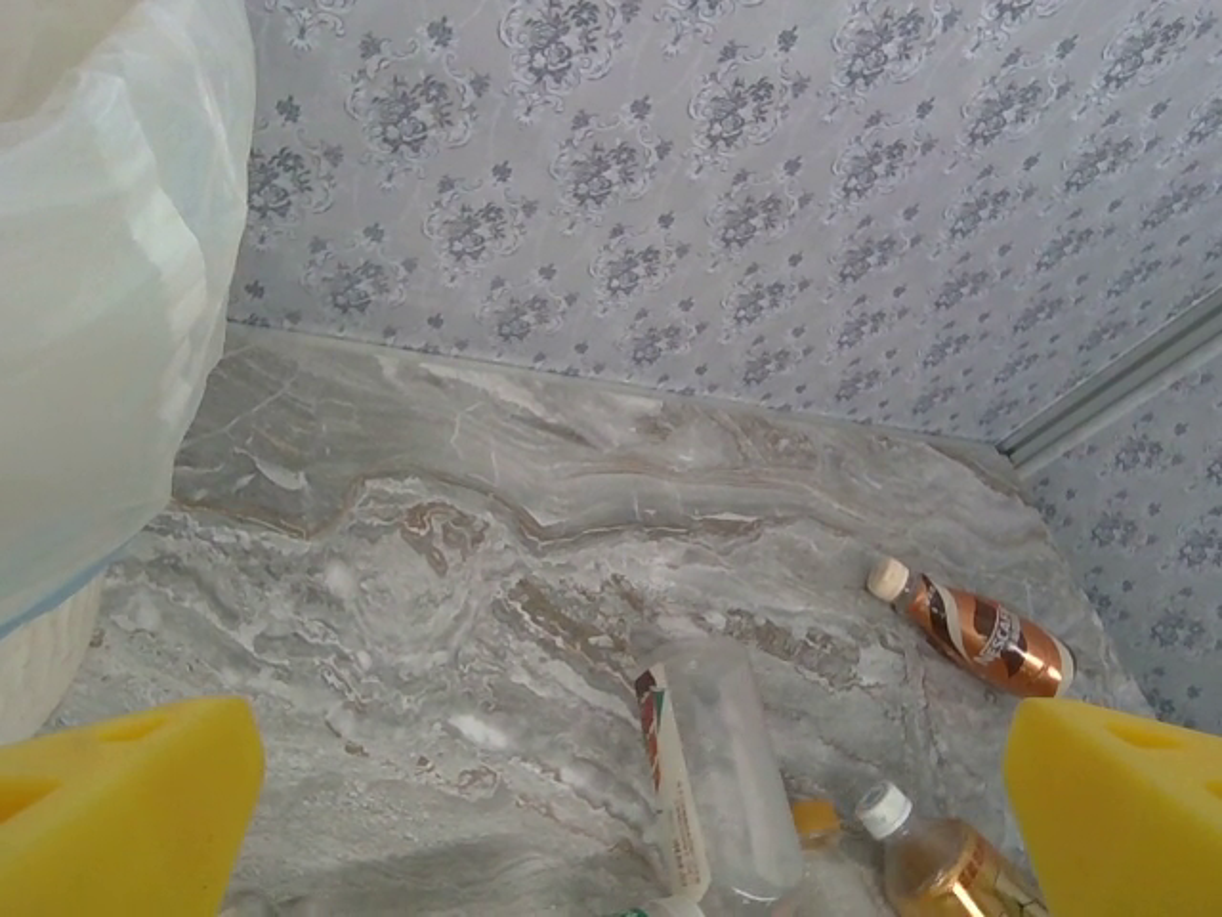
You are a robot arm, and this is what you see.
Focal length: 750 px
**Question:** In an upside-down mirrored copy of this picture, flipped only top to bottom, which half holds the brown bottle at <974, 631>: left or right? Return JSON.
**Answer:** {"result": "right"}

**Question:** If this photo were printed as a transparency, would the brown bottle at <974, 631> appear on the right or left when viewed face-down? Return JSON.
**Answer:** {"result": "left"}

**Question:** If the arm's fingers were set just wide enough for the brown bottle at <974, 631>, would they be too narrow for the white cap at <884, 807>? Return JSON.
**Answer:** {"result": "no"}

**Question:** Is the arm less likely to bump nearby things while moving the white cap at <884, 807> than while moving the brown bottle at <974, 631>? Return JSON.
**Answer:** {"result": "yes"}

